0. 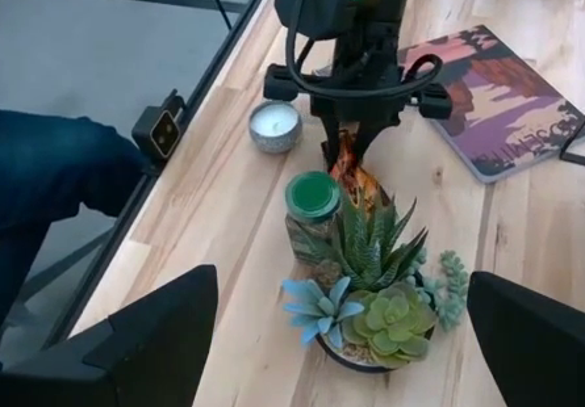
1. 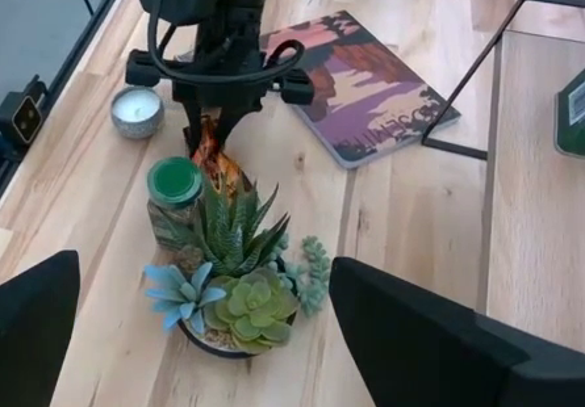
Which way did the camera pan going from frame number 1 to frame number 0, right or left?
Left.
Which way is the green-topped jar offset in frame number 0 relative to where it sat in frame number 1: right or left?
Right.
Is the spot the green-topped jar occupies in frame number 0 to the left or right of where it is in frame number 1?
Right.
